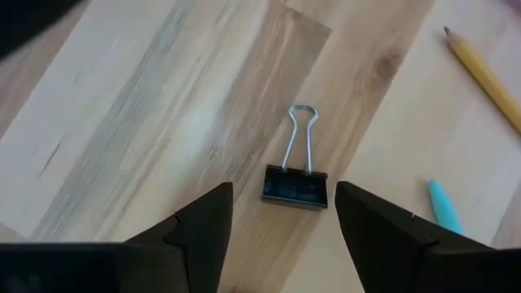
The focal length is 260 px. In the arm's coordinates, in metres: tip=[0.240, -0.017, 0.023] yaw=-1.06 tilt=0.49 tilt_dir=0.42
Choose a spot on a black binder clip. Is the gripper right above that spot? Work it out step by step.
Black binder clip: pixel (295, 186)
Going straight down, the gripper lands at: (279, 192)
Gap right in the picture ~ 0.009 m
Gap up in the picture ~ 0.003 m
Picture right, in the arm's axes = (cos(yaw), sin(yaw)) = (cos(-1.06), sin(-1.06)) = (0.489, -0.872)
Picture up, in the arm's axes = (-sin(yaw), cos(yaw)) = (0.872, 0.489)
Move = gap right * picture right + gap up * picture up = 0.009 * (0.489, -0.872) + 0.003 * (0.872, 0.489) = (0.007, -0.006) m
New position = tip + move = (0.240, -0.017) + (0.007, -0.006) = (0.247, -0.023) m
Length of the move = sqrt(0.007**2 + (-0.006)**2) = 0.009 m
Lined up (within 0.02 m)? 0.009 < 0.02, so yes
